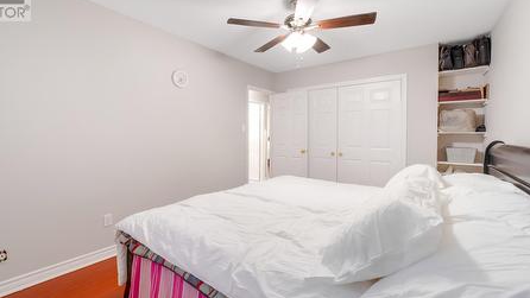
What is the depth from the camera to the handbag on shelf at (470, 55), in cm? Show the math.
Edge pixels: (469, 42), (470, 67)
Real size across the line of sight: about 30.3 cm
Size in the image = sqrt((470 - 469)^2 + (67 - 42)^2) = 25 px
Focal length: about 220 px
Depth = focal length * real size / size in the image = 220 * 30.3 / 25 = 266.6 cm
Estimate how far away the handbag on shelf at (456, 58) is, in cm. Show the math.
Edge pixels: (456, 45), (458, 68)
Real size across the line of sight: about 30.8 cm
Size in the image = sqrt((458 - 456)^2 + (68 - 45)^2) = 23 px
Depth = focal length * real size / size in the image = 220 * 30.8 / 23 = 294.6 cm
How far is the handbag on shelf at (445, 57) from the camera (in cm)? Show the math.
Edge pixels: (445, 44), (445, 70)
Real size across the line of sight: about 33.5 cm
Size in the image = 70 - 44 = 26 px
Depth = focal length * real size / size in the image = 220 * 33.5 / 26 = 283.5 cm
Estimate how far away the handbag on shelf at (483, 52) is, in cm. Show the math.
Edge pixels: (483, 35), (485, 65)
Real size across the line of sight: about 35.1 cm
Size in the image = sqrt((485 - 483)^2 + (65 - 35)^2) = 30 px
Depth = focal length * real size / size in the image = 220 * 35.1 / 30 = 257.4 cm
